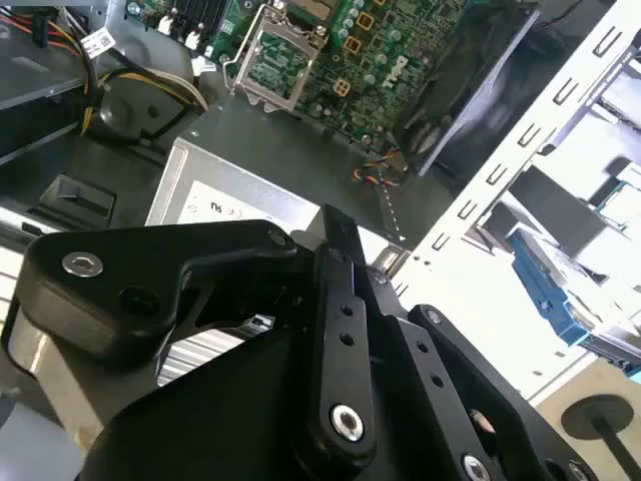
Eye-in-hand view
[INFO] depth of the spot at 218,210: 0.22 m
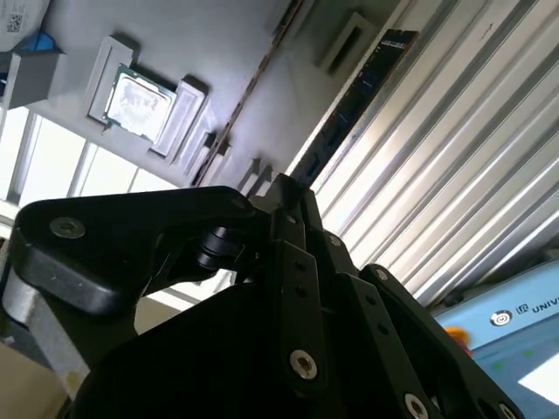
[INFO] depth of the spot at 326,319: 0.09 m
